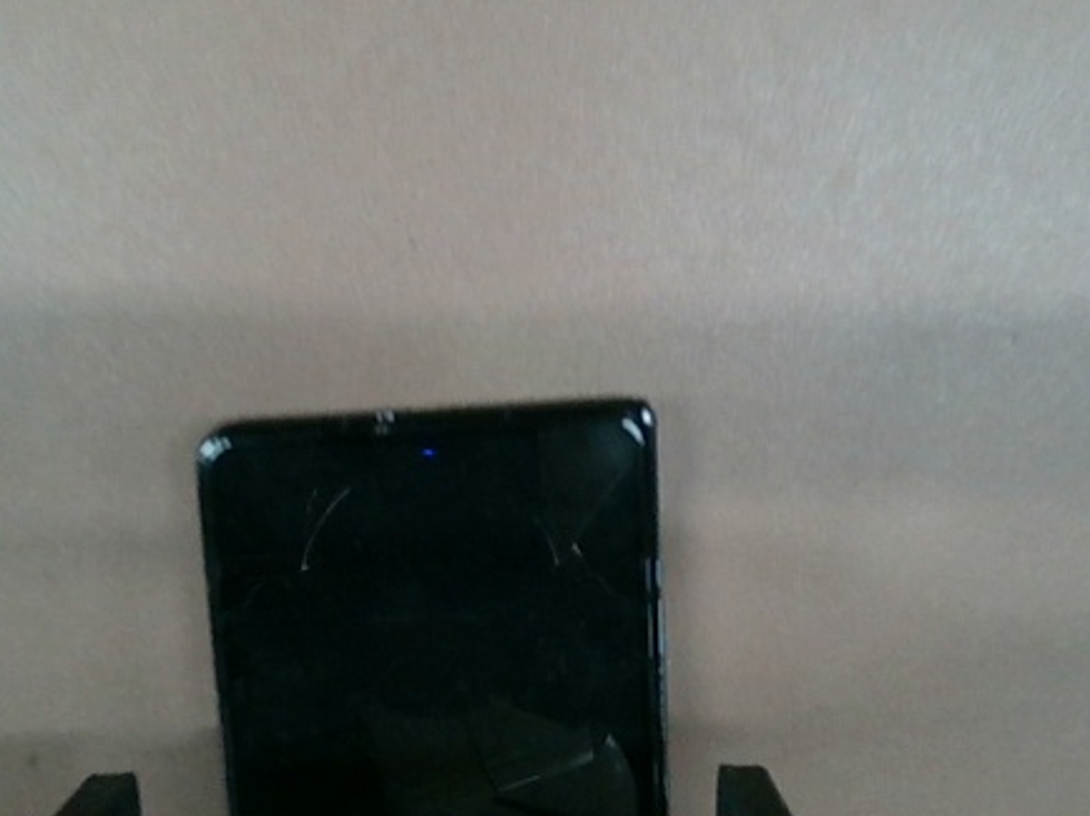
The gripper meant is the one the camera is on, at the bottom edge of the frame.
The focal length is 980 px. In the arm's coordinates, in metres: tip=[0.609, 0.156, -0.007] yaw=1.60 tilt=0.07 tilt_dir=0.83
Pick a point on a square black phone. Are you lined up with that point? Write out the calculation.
Square black phone: pixel (440, 654)
Where the gripper would land: (433, 788)
Error right in the image ≈ 0.002 m
Error up in the image ≈ 0.026 m
Image right, in the arm's axes = (cos(yaw), sin(yaw)) = (cos(1.60), sin(1.60)) = (-0.029, 1.000)
Image up, in the arm's axes = (-sin(yaw), cos(yaw)) = (-1.000, -0.029)
Move = error right · image right + error up · image up = 0.002 · (-0.029, 1.000) + 0.026 · (-1.000, -0.029) = (-0.026, 0.001) m
Target = tip + move = (0.609, 0.156) + (-0.026, 0.001) = (0.583, 0.157) m
Distance to move = √((-0.026)² + 0.001²) = 0.026 m
Lined up (within 0.02 m)? 0.026 ≥ 0.02, so no
